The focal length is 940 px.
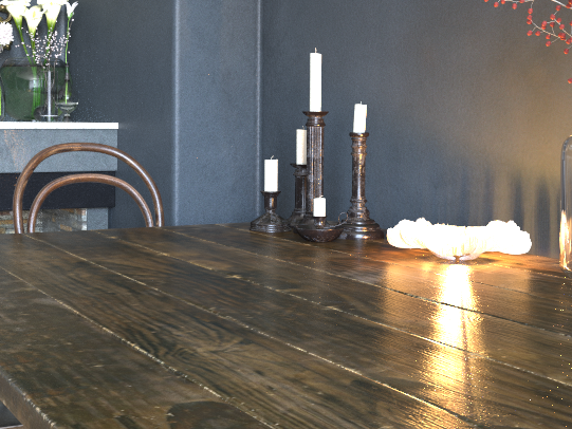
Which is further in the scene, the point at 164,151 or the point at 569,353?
the point at 164,151

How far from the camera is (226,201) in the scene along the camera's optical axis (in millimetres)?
2963

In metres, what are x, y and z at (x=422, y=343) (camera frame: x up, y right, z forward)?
(-0.15, 0.15, 1.09)

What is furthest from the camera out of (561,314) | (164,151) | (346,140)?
(164,151)

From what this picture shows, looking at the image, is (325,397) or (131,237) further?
(131,237)

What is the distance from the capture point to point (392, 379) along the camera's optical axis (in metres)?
0.94

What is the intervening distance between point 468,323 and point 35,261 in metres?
0.81

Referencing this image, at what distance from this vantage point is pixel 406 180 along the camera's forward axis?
2373 millimetres

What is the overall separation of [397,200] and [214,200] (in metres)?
0.73

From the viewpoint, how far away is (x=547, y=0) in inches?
76.8

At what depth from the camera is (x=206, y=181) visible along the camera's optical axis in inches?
115

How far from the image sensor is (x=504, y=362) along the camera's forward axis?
101cm

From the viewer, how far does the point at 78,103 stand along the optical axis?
3.63 meters

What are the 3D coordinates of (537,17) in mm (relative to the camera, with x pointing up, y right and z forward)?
(410, 520, 1976)

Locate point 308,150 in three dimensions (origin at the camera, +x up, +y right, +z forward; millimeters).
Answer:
(144, 49, 2118)

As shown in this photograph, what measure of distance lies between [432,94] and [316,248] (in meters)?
0.60

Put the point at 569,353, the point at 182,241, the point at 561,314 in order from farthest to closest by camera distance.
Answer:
1. the point at 182,241
2. the point at 561,314
3. the point at 569,353

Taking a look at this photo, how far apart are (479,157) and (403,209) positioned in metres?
0.30

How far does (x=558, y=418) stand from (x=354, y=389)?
0.18m

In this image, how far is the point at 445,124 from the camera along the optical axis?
7.34ft

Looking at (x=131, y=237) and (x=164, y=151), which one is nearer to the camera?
(x=131, y=237)

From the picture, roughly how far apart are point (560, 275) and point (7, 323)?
92cm

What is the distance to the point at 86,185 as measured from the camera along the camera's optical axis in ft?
10.7
